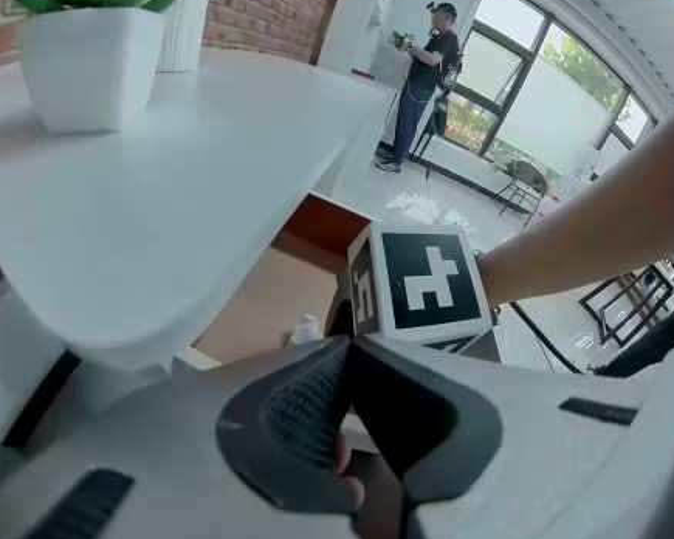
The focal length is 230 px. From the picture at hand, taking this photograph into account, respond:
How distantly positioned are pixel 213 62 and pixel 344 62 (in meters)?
1.484

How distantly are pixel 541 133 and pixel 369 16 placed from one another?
2955 millimetres

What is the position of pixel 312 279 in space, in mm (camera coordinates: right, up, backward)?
(-40, -17, -382)

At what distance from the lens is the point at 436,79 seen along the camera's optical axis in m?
1.493

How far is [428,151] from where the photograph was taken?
2.610 m

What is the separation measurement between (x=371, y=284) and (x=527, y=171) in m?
3.376

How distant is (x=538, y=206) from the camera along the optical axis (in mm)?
2341

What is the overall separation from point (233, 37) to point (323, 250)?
88.7 cm

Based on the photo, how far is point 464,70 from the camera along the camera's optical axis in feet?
6.562

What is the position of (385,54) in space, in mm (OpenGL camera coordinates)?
(532, 2387, -1916)

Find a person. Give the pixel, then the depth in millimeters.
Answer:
(433, 61), 1328 millimeters

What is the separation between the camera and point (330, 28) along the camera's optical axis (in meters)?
1.044

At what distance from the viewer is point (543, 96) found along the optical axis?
74.75 inches

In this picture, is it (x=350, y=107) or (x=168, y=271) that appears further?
(x=350, y=107)

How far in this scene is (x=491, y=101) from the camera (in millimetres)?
2148

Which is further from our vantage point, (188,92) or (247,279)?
(247,279)

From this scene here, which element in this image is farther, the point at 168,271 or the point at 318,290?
the point at 318,290

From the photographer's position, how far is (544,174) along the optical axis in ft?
8.432
